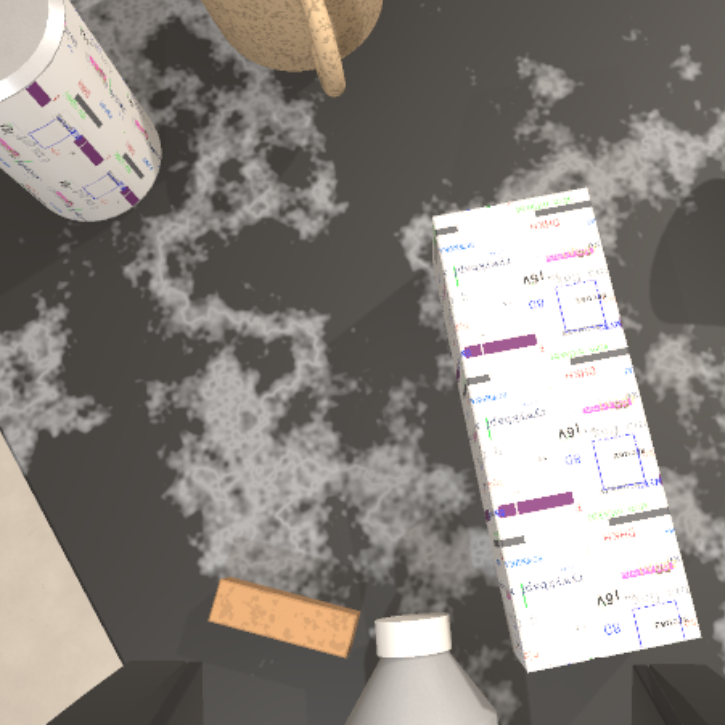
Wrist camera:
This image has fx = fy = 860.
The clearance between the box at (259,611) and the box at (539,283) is 6.2 centimetres.
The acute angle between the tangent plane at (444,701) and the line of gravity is 48°.
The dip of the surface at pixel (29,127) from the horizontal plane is 90°.
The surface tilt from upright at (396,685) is 49°.
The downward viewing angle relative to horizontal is 78°.
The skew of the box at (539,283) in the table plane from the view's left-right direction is 80°.
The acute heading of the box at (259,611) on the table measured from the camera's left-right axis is 15°.
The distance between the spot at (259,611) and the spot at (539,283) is 17.8 centimetres.
